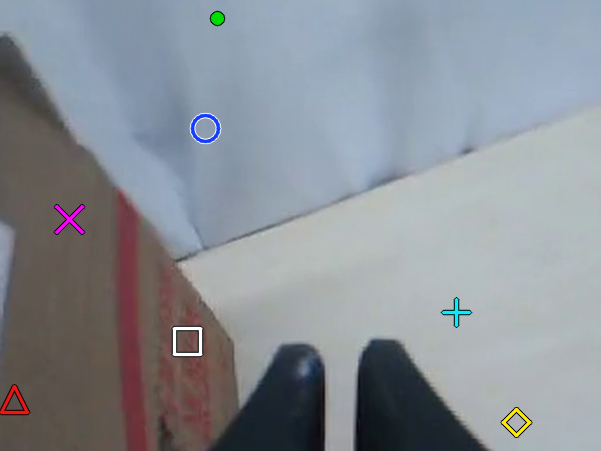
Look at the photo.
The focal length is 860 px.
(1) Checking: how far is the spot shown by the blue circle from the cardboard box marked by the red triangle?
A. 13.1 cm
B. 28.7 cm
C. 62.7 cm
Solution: B
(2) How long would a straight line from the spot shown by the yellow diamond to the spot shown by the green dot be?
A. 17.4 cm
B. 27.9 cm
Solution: B
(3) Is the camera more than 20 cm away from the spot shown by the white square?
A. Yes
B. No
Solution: A
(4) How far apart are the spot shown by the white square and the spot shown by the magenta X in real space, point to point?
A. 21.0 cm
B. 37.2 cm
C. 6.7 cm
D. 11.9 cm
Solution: D
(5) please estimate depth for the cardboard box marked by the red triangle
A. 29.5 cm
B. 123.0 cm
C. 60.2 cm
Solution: A
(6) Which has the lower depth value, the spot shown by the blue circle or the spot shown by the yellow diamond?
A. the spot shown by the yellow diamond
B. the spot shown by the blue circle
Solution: A
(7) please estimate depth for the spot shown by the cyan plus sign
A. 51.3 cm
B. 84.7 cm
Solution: A
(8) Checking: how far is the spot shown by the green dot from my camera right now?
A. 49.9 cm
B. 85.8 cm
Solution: A
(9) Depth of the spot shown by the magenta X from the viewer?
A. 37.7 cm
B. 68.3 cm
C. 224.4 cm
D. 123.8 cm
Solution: A
